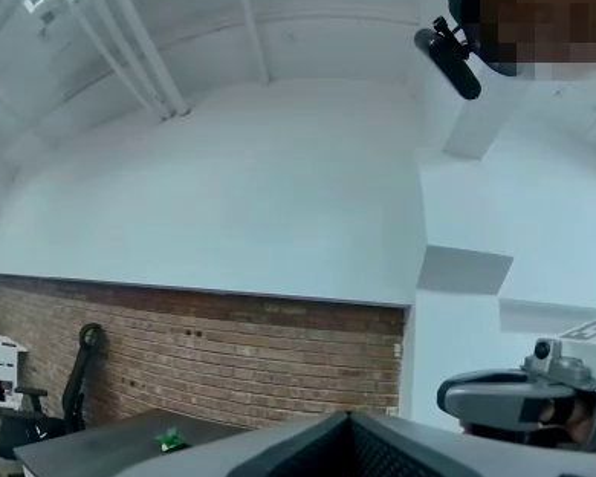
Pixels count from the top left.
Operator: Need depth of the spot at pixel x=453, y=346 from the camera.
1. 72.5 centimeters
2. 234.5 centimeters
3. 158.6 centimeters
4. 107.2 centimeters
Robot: 1
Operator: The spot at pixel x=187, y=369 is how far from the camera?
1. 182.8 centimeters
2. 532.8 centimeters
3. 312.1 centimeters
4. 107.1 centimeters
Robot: 4
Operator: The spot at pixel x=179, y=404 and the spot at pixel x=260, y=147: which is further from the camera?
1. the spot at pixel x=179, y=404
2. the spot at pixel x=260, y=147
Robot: 2
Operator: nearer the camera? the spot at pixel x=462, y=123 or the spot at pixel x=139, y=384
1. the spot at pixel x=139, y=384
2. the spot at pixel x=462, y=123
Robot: 2
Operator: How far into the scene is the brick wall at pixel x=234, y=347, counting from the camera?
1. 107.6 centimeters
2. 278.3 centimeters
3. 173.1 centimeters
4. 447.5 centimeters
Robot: 1
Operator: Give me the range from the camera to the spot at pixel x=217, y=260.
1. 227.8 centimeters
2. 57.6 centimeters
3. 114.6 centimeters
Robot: 3
